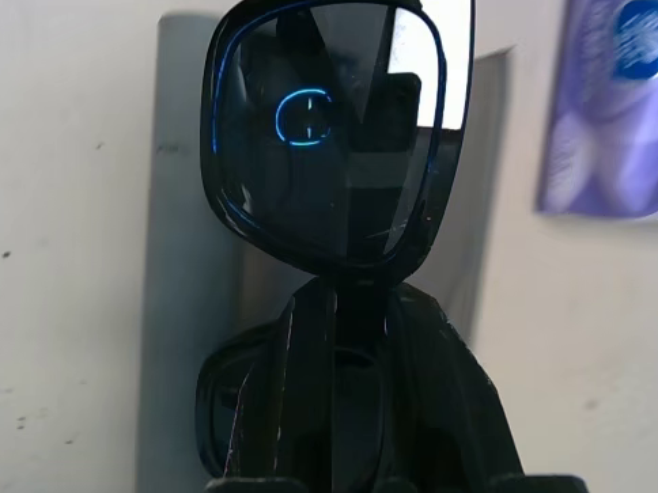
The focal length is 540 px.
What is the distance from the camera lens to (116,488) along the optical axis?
0.16 metres

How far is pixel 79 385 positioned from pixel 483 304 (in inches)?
5.87

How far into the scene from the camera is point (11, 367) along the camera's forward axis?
0.463ft

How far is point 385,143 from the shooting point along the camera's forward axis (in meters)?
0.11

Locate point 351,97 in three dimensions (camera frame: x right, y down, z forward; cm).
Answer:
(0.4, -2.9, 10.5)

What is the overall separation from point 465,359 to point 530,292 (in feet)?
0.48

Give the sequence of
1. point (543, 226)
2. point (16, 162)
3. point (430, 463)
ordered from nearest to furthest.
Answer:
point (430, 463), point (16, 162), point (543, 226)

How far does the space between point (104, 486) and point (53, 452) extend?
2.0cm

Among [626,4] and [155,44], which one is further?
[626,4]

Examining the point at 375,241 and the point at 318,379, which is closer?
the point at 318,379

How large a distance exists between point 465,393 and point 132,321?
105 mm

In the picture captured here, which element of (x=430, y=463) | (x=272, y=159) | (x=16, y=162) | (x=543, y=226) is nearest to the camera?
(x=430, y=463)

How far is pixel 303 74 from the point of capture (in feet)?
0.34

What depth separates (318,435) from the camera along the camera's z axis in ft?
0.25

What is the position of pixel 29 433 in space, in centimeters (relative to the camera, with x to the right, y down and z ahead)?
(-8.5, 5.3, 14.6)

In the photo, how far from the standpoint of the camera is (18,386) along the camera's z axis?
14.3cm

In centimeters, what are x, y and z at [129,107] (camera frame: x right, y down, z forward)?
(-5.4, -3.8, 14.3)

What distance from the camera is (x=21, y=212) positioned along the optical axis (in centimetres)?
13.6

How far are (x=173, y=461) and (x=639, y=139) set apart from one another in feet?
0.60

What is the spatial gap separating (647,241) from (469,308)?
10.6 centimetres

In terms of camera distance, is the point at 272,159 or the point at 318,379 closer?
the point at 318,379

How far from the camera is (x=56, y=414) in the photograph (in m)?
0.15

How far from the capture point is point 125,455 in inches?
6.29
